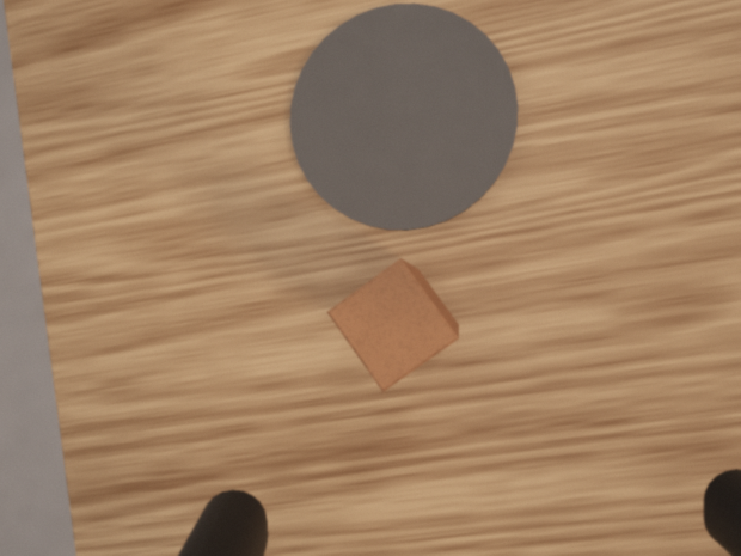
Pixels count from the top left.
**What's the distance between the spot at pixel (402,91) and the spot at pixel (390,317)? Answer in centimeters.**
~13.3cm.

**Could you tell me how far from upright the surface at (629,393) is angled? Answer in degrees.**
~90 degrees.

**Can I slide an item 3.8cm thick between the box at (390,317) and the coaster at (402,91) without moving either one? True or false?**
False.

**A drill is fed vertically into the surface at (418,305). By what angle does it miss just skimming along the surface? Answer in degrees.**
~90 degrees.

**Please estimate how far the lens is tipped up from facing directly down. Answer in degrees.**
~7 degrees.

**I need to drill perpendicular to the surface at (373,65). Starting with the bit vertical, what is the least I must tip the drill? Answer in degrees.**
~0 degrees.

